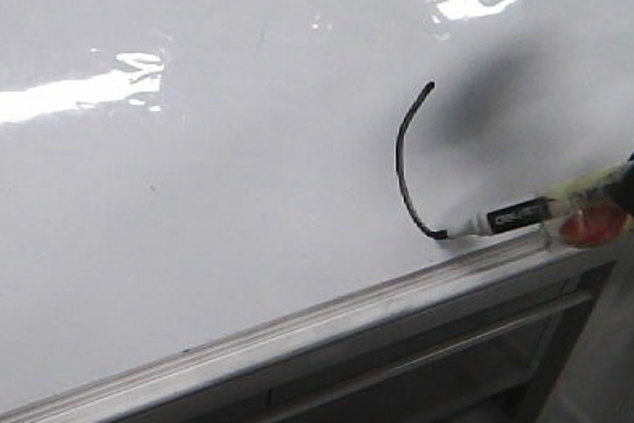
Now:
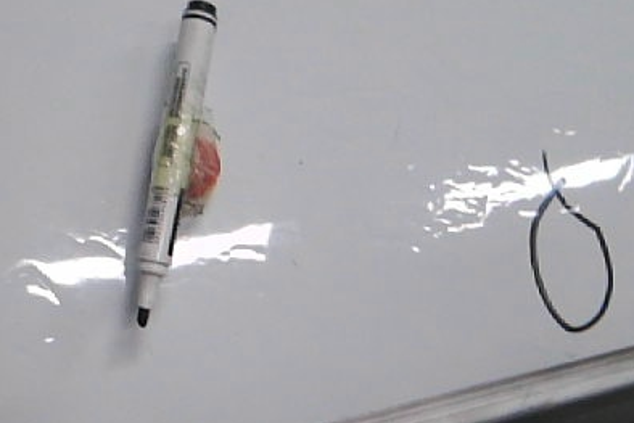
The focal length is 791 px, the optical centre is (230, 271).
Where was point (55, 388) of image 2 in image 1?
out of view
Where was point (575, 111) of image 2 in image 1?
[445, 6]
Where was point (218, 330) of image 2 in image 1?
[73, 262]
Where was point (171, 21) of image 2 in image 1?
out of view
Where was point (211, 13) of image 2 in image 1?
out of view
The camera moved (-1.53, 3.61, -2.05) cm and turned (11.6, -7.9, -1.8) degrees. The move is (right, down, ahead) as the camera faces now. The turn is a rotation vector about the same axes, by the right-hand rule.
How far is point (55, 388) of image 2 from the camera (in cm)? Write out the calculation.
In image 1: out of view, so can't triangulate
Depth by eye ≈ 32.9 cm
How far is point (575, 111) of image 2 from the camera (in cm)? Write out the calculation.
In image 1: (445, 6)
Lens distortion: small
Corrected for the turn = (445, 6) rotated by (-11.6, 7.9, 1.8) degrees = (561, 175)
Disparity in y = 175 − 111 = 64 px
Pixels from centre = 175 − 271 = -96 px
Depth = (focal length × move down − pixels from centre × move ahead) / disparity = (791 × 3.61 − (-96) × (-2.05)) / 64 = (2855.51 − 196.8) / 64 = 2658.71 / 64 = 41.5 cm
